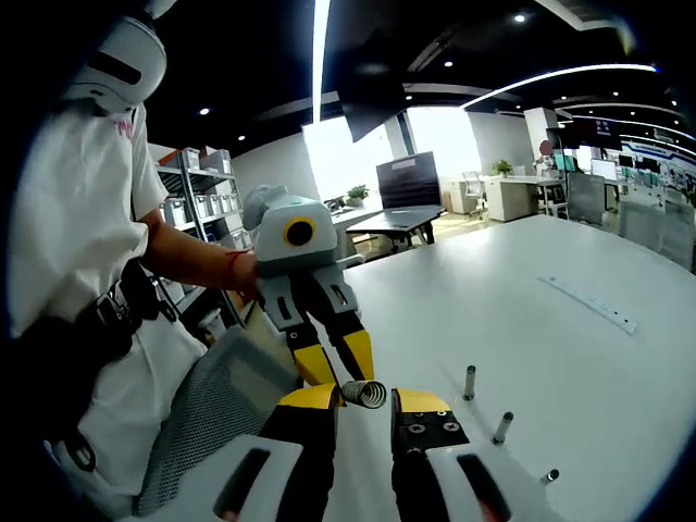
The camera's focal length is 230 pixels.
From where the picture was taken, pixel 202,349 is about 27.8 centimeters away.
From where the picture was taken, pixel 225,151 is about 222.0 centimeters away.
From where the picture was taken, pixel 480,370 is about 29.0 centimeters away.
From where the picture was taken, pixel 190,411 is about 18.5 centimeters away.
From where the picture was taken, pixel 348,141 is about 374.1 centimeters away.
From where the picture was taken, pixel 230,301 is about 190.5 centimeters away.
